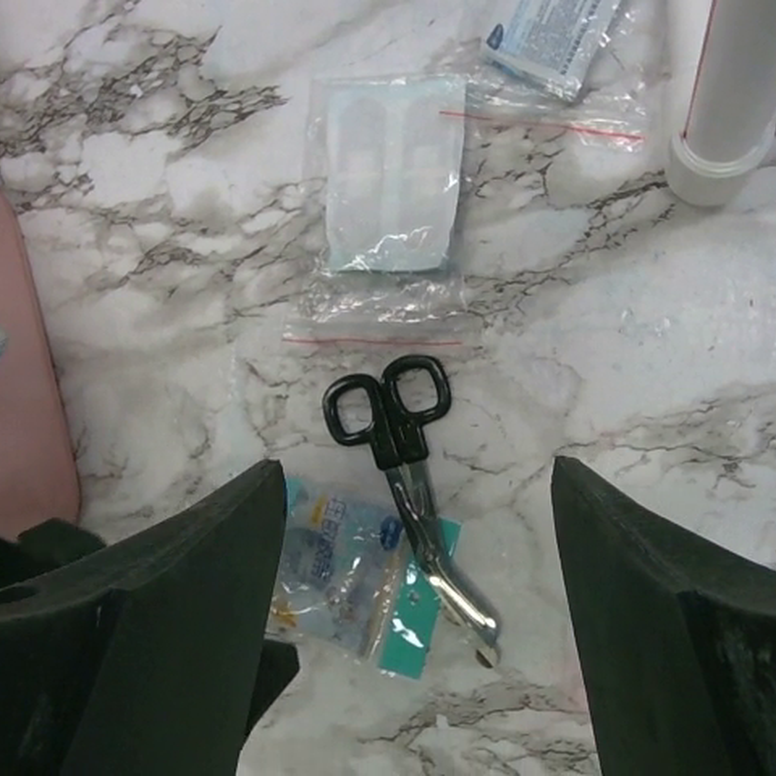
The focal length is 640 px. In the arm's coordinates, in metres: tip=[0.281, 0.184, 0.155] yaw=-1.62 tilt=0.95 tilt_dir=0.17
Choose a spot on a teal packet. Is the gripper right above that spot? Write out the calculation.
Teal packet: at (353, 590)
Going straight down, the gripper lands at: (520, 450)
Error right in the picture ~ -0.077 m
Error up in the picture ~ -0.065 m
Picture right, in the arm's axes = (cos(yaw), sin(yaw)) = (cos(-1.62), sin(-1.62)) = (-0.049, -0.999)
Picture up, in the arm's axes = (-sin(yaw), cos(yaw)) = (0.999, -0.049)
Move = error right * picture right + error up * picture up = -0.077 * (-0.049, -0.999) + (-0.065) * (0.999, -0.049) = (-0.061, 0.080) m
Target = tip + move = (0.281, 0.184) + (-0.061, 0.080) = (0.220, 0.264) m
Distance to move = sqrt((-0.061)**2 + 0.080**2) = 0.101 m
Lined up (within 0.02 m)? 0.101 >= 0.02, so no
